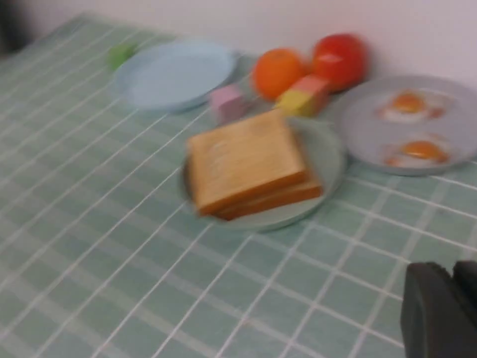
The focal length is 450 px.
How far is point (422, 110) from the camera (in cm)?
56.4
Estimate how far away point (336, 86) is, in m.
0.595
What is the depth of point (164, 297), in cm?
43.3
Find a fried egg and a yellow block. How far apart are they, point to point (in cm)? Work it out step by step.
Fried egg: at (415, 106), depth ≈ 56.9 cm
Yellow block: at (295, 102), depth ≈ 56.7 cm
Difference across the image ≈ 15.0 cm
Depth difference = 56.9 - 56.7 = 0.2 cm
Distance = √(difference across the image² + depth difference²) = √(15.0² + 0.2²) = 15.0 cm
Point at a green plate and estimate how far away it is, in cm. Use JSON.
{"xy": [320, 140], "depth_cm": 54.1}
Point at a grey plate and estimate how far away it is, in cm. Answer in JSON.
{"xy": [466, 125], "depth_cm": 54.3}
